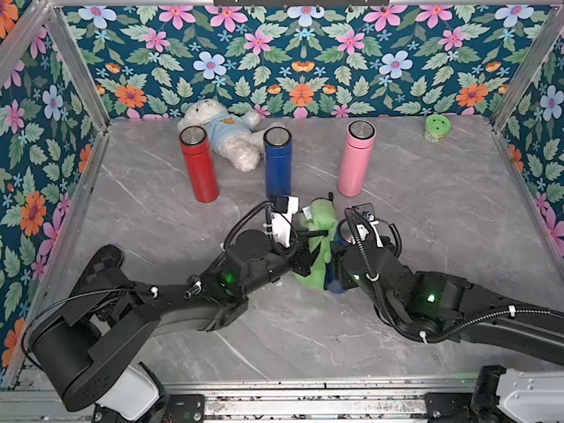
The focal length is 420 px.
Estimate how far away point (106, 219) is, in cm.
103.1
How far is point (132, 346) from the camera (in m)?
0.452
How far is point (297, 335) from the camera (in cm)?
85.1
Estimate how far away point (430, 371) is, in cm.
80.6
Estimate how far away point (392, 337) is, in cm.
84.6
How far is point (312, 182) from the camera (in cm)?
108.7
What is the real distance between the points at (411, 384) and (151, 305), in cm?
58.0
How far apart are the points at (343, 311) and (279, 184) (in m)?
0.327
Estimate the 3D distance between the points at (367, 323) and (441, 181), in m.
0.442
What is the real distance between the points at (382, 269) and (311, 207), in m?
0.291
